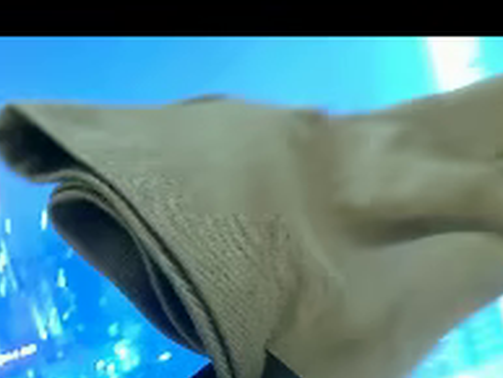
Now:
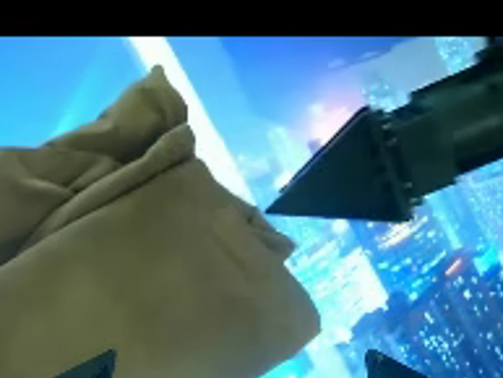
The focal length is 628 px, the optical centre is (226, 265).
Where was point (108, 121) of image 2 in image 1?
out of view
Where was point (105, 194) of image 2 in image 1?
out of view
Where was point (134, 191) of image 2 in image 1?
out of view
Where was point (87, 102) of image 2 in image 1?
out of view
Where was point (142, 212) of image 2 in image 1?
out of view
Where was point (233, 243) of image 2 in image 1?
out of view
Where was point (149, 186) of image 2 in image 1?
out of view
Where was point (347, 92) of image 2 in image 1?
out of view
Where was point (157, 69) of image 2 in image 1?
out of view
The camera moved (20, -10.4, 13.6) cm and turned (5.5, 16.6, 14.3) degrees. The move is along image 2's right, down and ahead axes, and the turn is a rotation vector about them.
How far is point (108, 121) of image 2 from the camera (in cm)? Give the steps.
In image 1: out of view, so can't triangulate
Depth ~ 35.5 cm
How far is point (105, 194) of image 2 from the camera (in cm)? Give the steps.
In image 1: out of view, so can't triangulate
Depth ~ 33.3 cm
